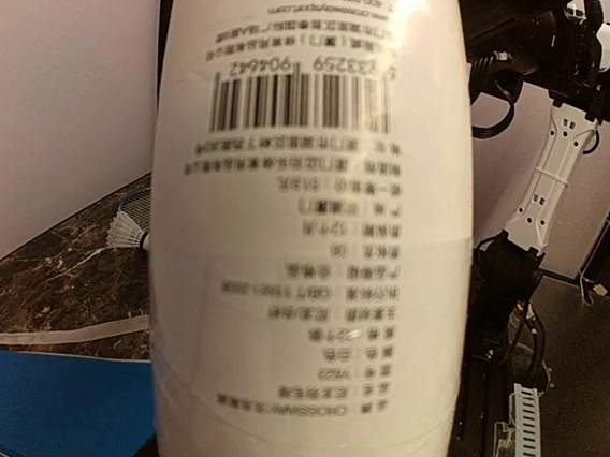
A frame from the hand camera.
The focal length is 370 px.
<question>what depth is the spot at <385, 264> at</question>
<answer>0.044 m</answer>
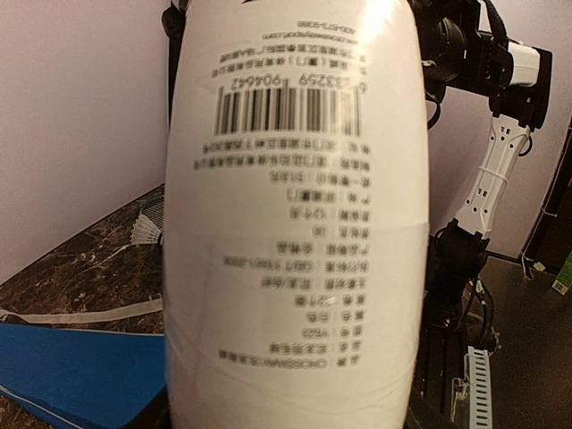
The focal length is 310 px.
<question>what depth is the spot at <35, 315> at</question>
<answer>0.377 m</answer>
